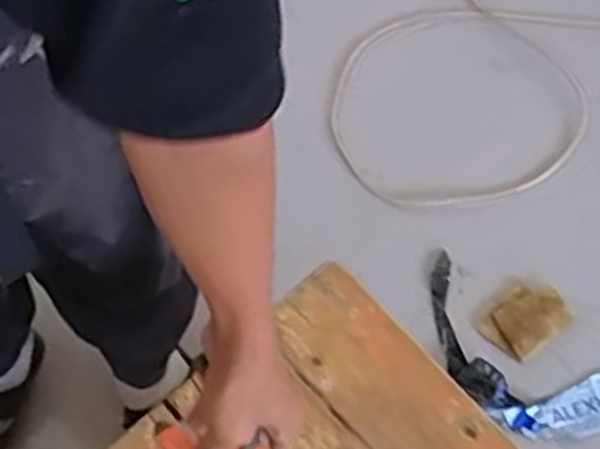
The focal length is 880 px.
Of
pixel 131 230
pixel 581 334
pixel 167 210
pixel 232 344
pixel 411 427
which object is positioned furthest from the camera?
pixel 581 334

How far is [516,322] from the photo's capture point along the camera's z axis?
1.17 m

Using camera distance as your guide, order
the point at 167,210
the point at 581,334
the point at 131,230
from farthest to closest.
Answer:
the point at 581,334 → the point at 131,230 → the point at 167,210

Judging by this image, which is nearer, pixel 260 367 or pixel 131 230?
pixel 260 367

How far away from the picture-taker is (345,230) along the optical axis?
126.9 centimetres

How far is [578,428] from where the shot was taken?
1121 mm

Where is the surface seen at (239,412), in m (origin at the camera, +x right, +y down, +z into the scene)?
(-0.041, 0.127, 0.591)

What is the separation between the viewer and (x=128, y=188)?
76.1 cm

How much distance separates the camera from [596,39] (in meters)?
1.44

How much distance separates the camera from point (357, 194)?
4.170 ft

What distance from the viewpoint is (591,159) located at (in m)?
1.45

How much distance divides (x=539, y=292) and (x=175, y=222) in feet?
2.60

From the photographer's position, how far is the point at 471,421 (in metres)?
0.73

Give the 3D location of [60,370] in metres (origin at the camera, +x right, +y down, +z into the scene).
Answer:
(-0.353, 0.216, 1.304)

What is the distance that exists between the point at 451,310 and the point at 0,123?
0.74 metres

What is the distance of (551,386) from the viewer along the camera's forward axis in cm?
114.6

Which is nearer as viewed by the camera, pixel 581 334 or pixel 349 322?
pixel 349 322

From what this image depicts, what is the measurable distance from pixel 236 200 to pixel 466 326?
782mm

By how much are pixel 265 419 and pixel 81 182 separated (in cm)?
25.2

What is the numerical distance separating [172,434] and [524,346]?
0.61 metres

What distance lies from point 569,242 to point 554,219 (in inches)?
2.05

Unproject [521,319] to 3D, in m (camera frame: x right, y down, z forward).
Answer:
(0.298, 0.128, 1.172)

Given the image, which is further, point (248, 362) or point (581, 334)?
point (581, 334)
